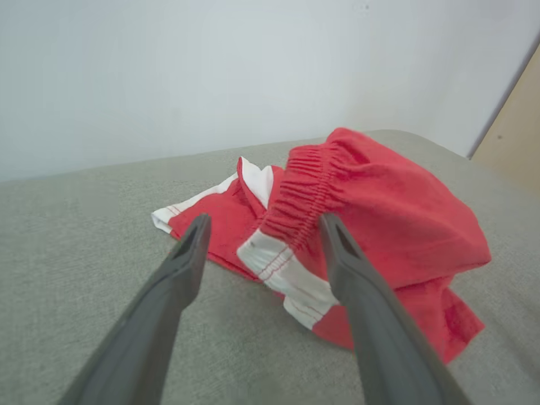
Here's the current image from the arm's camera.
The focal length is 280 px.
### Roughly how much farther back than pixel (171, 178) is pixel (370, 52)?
By about 33.6 cm.

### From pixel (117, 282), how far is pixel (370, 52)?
It comes to 69.2 cm.

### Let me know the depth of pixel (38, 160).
About 42.0 cm from the camera.

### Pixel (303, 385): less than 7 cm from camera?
no

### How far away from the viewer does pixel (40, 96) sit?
Maybe 38.4 cm.

